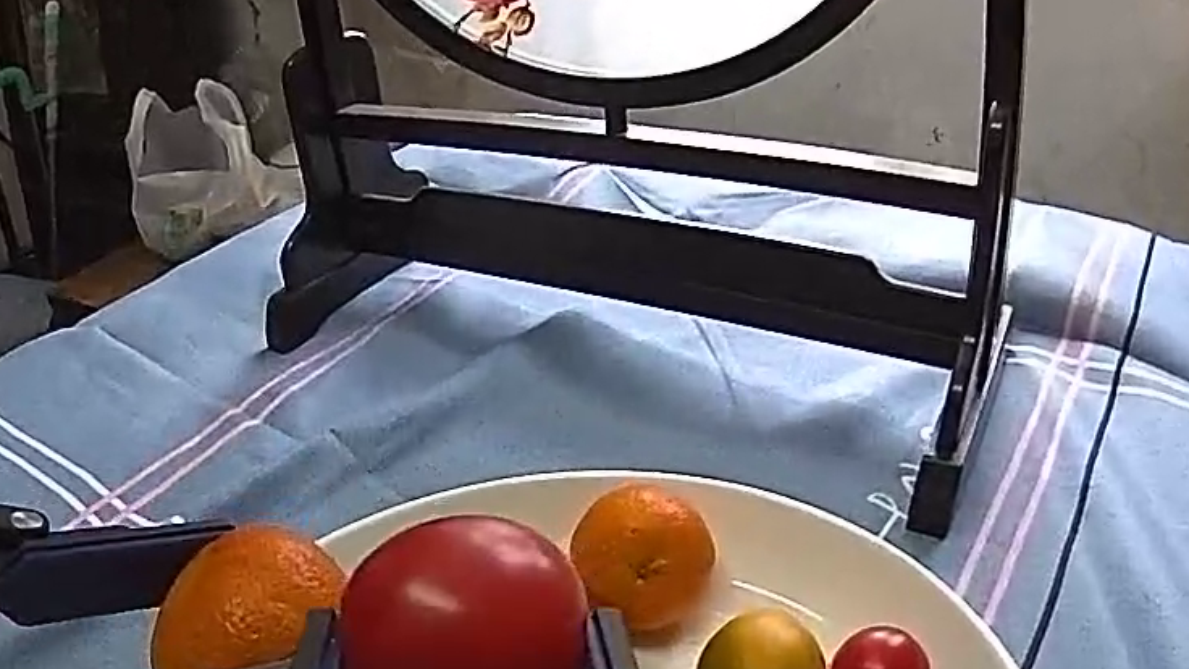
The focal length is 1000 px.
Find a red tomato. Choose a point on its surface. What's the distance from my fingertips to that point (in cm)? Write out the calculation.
Where the fingertips would meet: at (475, 661), depth ~ 12.9 cm
Red tomato: at (464, 618), depth ~ 11.3 cm
Forward = object depth - fingertip depth = 11.3 - 12.9 = -1.6 cm
Right of the fingertips ~ -0.1 cm
Down from the fingertips ~ -1.0 cm
Distance = sqrt(forward**2 + right**2 + down**2) = sqrt((-1.6)**2 + (-0.1)**2 + (-1.0)**2) = 1.9 cm
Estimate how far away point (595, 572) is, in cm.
29.4
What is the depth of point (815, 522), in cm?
30.3
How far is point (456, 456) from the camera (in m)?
0.417
